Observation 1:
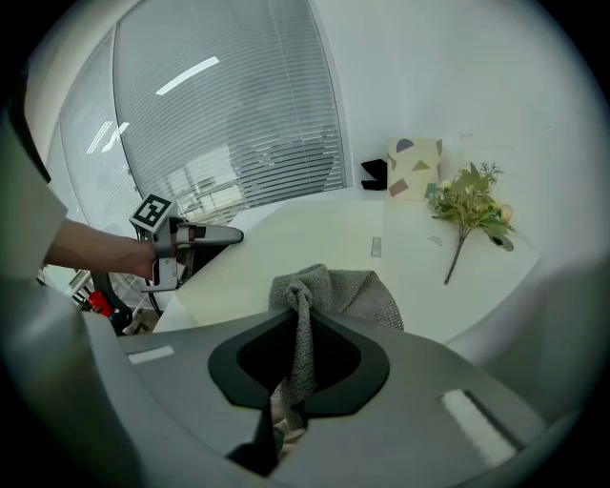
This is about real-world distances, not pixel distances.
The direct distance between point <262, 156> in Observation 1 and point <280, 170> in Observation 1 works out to 10 cm.
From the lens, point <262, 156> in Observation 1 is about 54 cm away.
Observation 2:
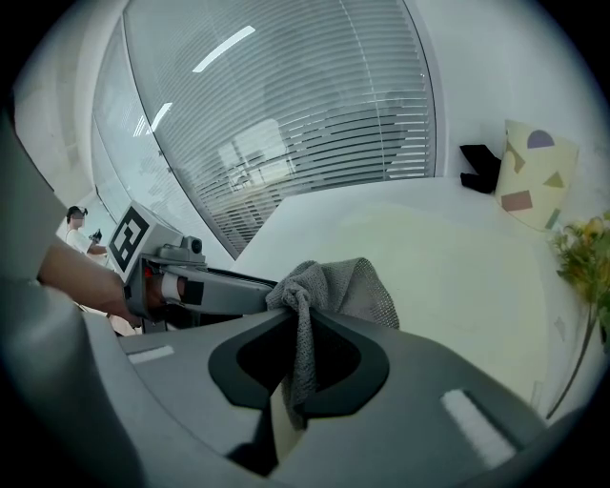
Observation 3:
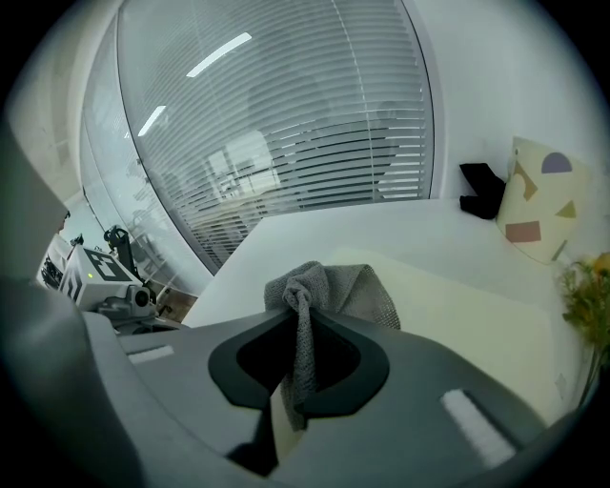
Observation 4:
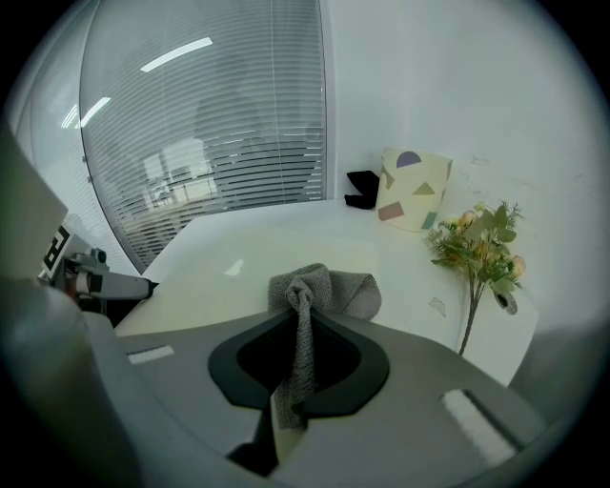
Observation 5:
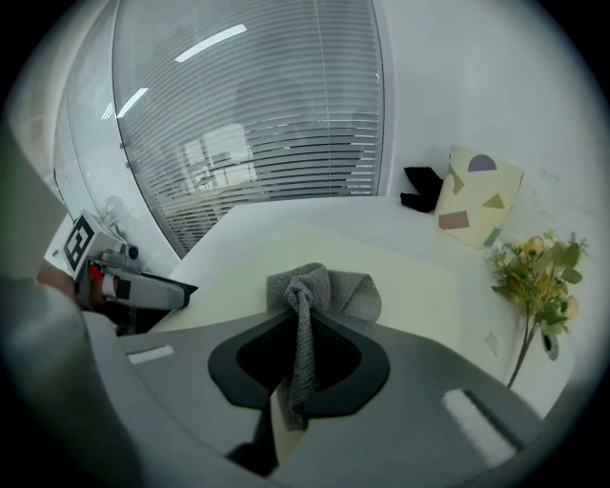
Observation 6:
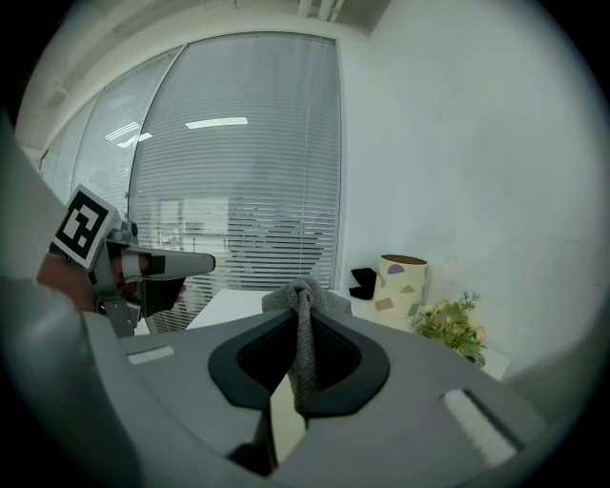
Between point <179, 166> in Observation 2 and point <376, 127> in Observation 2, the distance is 88 cm.
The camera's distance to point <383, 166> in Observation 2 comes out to 39 cm.
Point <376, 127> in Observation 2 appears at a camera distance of 32 cm.
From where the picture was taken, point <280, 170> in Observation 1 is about 58 cm away.
